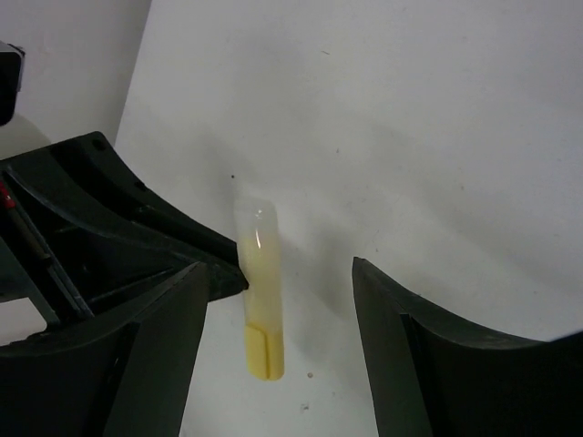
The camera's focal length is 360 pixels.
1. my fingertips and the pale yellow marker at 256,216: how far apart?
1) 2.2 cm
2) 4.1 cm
2
